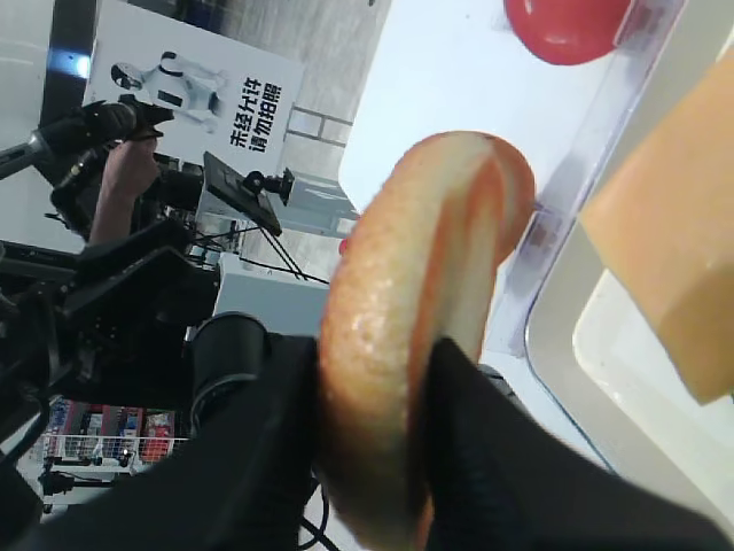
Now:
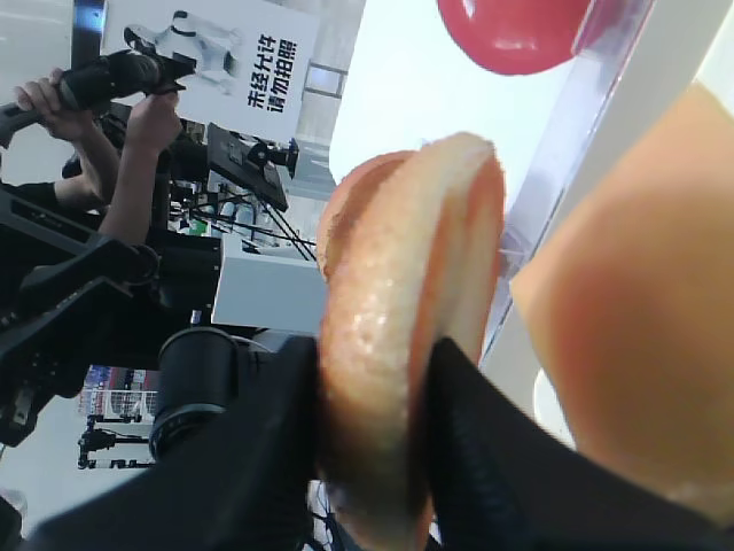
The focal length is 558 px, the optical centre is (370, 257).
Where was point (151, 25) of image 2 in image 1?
[139, 64]
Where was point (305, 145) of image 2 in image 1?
[298, 175]
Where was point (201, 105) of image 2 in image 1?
[183, 142]
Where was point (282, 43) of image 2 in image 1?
[267, 86]
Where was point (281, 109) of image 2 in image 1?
[263, 149]
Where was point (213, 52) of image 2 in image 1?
[199, 92]
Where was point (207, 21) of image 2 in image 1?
[194, 62]
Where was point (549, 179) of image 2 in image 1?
[584, 159]
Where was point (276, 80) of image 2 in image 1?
[260, 121]
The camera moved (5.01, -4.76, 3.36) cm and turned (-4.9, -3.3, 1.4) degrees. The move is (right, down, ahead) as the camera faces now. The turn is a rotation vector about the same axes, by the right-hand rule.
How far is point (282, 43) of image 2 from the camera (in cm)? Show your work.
In image 1: (267, 86)
Lens distortion: small
With the camera's turn undone = (267, 86) rotated by (4.9, 3.3, -1.4) degrees = (293, 36)
Shift in x = 293 - 282 = 11 px
Pixels from centre = 293 - 370 = -77 px
Depth = (focal length * move right - pixels from centre * move ahead) / shift = (558 * 5.01 - (-77) * 3.36) / 11 = (2795.58 - (-258.72)) / 11 = 3054.3 / 11 = 277.7 cm
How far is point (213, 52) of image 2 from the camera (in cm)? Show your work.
In image 1: (199, 92)
Lens distortion: small
With the camera's turn undone = (199, 92) rotated by (4.9, 3.3, -1.4) degrees = (225, 46)
Shift in x = 225 - 213 = 12 px
Pixels from centre = 225 - 370 = -145 px
Depth = (focal length * move right - pixels from centre * move ahead) / shift = (558 * 5.01 - (-145) * 3.36) / 12 = (2795.58 - (-487.2)) / 12 = 3282.78 / 12 = 273.6 cm
